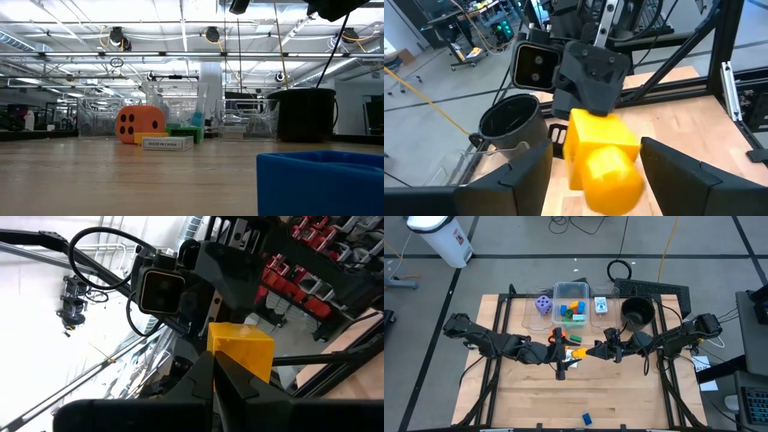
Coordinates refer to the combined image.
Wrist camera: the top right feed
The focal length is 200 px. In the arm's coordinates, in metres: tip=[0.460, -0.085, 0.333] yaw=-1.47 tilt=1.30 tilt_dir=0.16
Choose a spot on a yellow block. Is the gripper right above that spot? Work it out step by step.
Yellow block: at (600, 150)
Spot straight below the gripper: (595, 143)
Error right in the picture ≈ 0.003 m
Error up in the picture ≈ -0.011 m
Picture right, in the arm's axes = (cos(yaw), sin(yaw)) = (cos(-1.47), sin(-1.47)) = (0.101, -0.995)
Picture up, in the arm's axes = (-sin(yaw), cos(yaw)) = (0.995, 0.101)
Move = error right × picture right + error up × picture up = 0.003 × (0.101, -0.995) + (-0.011) × (0.995, 0.101) = (-0.011, -0.004) m
New position = tip + move = (0.460, -0.085) + (-0.011, -0.004) = (0.449, -0.089) m
Length of the move = √((-0.011)² + (-0.004)²) = 0.012 m
Lined up (within 0.02 m)? 0.012 < 0.02, so yes
